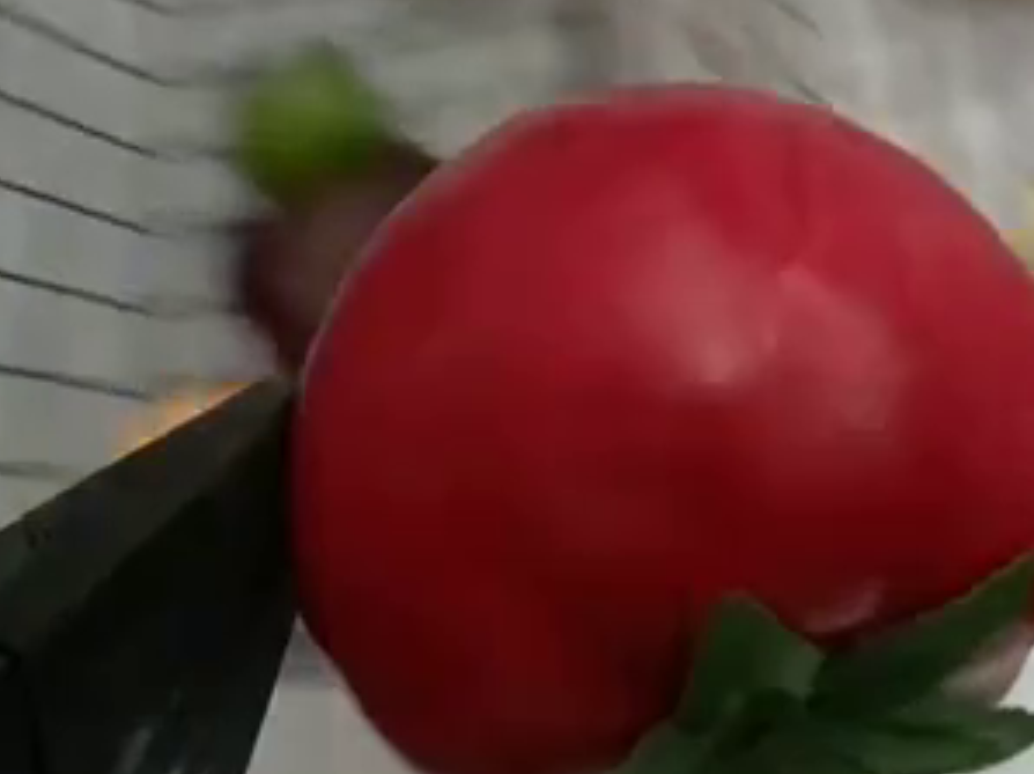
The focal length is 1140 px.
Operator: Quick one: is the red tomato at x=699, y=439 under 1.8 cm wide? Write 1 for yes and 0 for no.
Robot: 0
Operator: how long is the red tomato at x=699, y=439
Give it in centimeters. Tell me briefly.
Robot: Around 6.0 cm long.
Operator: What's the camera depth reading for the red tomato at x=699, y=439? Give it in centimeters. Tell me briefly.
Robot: Estimated at 7.4 cm.
